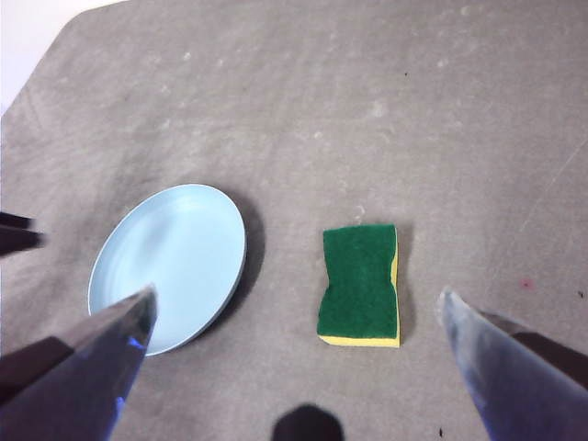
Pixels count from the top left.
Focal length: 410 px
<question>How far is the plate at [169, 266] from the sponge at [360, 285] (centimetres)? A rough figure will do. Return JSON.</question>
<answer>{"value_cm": 23}</answer>
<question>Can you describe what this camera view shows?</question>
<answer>A light blue plate and a green and yellow sponge lie apart on a grey-brown surface. Blurry parts of the gripper show along the bottom of the view, and a dark shape pokes in from the left edge.</answer>
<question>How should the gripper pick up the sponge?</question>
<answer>Squeeze it gently by its narrow middle.</answer>
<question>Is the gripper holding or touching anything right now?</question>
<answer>No, the gripper is open and isn't holding anything.</answer>
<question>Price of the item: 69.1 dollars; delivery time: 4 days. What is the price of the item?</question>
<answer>69.1 dollars</answer>
